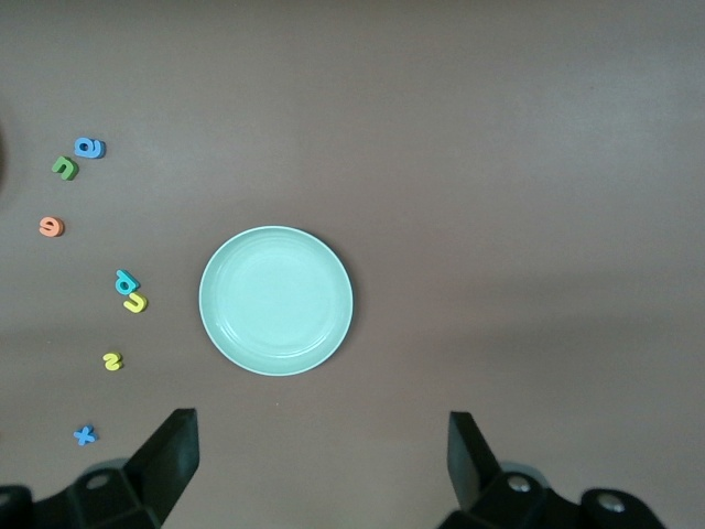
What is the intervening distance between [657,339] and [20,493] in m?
0.679

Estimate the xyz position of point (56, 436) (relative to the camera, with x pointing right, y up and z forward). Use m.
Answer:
(-0.431, -0.247, 0.609)

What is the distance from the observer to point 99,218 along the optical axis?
1.839ft

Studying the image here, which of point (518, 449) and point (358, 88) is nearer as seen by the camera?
point (358, 88)

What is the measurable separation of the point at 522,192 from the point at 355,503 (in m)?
0.496

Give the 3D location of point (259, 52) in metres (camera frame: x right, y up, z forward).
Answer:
(-0.119, 0.266, 0.526)

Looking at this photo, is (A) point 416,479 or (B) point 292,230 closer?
(B) point 292,230

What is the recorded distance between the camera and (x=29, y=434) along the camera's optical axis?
60.9 centimetres

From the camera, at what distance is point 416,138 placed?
53.9cm

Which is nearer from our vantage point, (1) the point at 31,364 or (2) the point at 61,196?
(2) the point at 61,196

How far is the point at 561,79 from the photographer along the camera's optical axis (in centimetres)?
52.6

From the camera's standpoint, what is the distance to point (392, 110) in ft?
1.755

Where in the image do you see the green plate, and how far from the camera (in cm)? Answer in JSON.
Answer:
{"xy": [275, 300], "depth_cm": 56.9}

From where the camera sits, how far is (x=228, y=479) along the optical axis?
2.022 feet

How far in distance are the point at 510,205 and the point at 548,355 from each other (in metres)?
0.212

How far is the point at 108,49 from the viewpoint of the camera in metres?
0.528

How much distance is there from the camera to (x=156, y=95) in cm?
53.6

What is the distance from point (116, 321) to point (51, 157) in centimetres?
23.0
